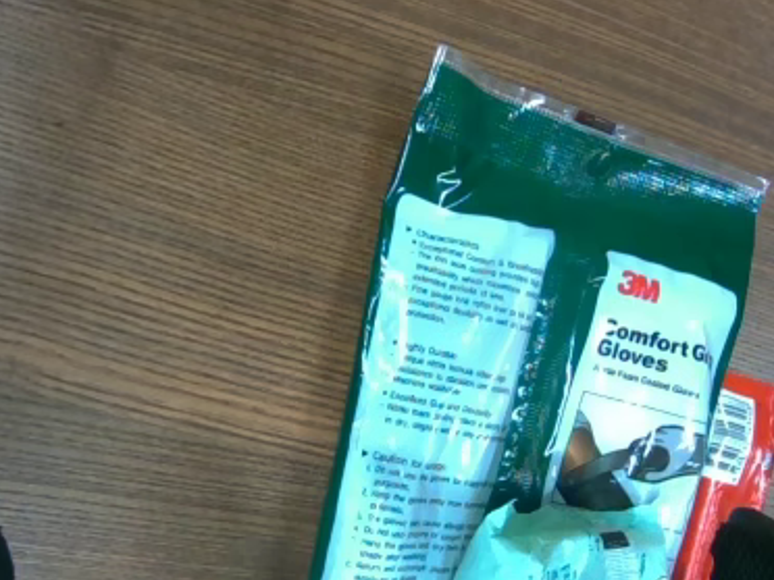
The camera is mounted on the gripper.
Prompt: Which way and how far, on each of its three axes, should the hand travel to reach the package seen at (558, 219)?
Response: 2 in right; 0 in up; 5 in forward

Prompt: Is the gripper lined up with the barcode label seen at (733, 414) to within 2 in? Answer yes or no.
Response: no

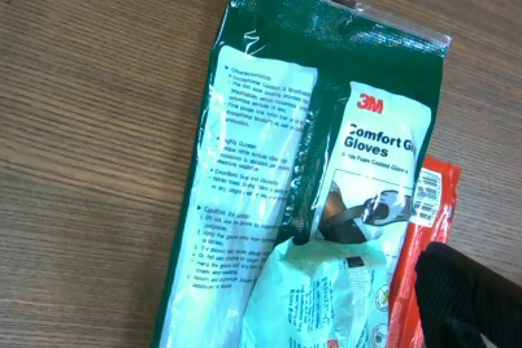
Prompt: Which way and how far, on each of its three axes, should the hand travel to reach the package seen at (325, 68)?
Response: 3 in right; 0 in up; 5 in forward

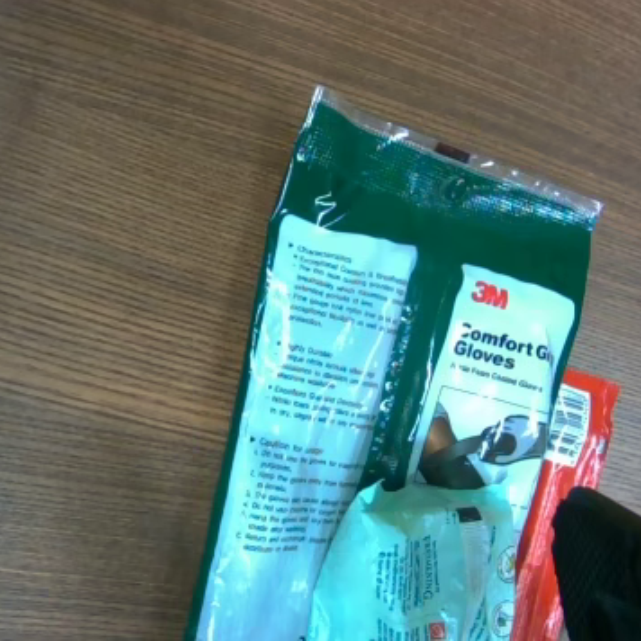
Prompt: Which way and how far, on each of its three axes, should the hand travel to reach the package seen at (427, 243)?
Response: 3 in right; 0 in up; 5 in forward

